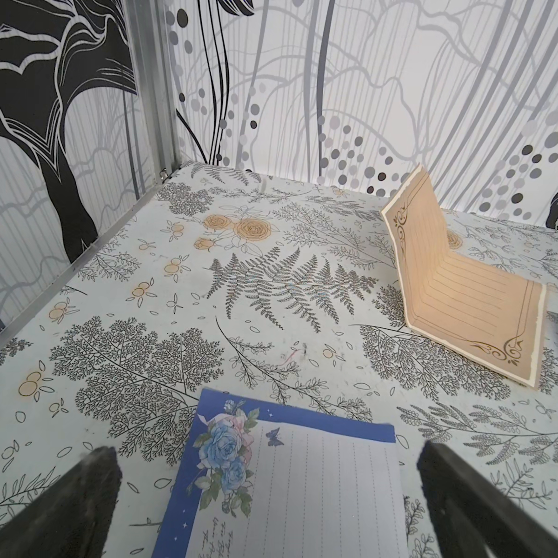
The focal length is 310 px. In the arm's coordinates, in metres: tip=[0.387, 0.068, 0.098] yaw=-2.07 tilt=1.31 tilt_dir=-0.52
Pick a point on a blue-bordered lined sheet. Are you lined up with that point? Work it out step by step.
Blue-bordered lined sheet: at (288, 483)
Where the gripper would land if lowered vertically: (250, 535)
Gap right in the picture ≈ 0.021 m
Gap up in the picture ≈ 0.023 m
Picture right, in the arm's axes = (cos(yaw), sin(yaw)) = (cos(-2.07), sin(-2.07)) = (-0.479, -0.878)
Picture up, in the arm's axes = (-sin(yaw), cos(yaw)) = (0.878, -0.479)
Move = gap right × picture right + gap up × picture up = 0.021 × (-0.479, -0.878) + 0.023 × (0.878, -0.479) = (0.010, -0.029) m
Target = tip + move = (0.387, 0.068) + (0.010, -0.029) = (0.397, 0.039) m
Distance to move = √(0.010² + (-0.029)²) = 0.031 m
Lined up (within 0.02 m)? 0.031 ≥ 0.02, so no
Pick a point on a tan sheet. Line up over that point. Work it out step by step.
Tan sheet: at (474, 307)
Where the gripper would land if lowered vertically: (250, 535)
Gap right in the picture ≈ 0.195 m
Gap up in the picture ≈ 0.158 m
Picture right, in the arm's axes = (cos(yaw), sin(yaw)) = (cos(-2.07), sin(-2.07)) = (-0.479, -0.878)
Picture up, in the arm's axes = (-sin(yaw), cos(yaw)) = (0.878, -0.479)
Move = gap right × picture right + gap up × picture up = 0.195 × (-0.479, -0.878) + 0.158 × (0.878, -0.479) = (0.045, -0.247) m
Target = tip + move = (0.387, 0.068) + (0.045, -0.247) = (0.432, -0.179) m
Distance to move = √(0.045² + (-0.247)²) = 0.251 m
Lined up before the move (within 0.02 m)? 0.251 ≥ 0.02, so no
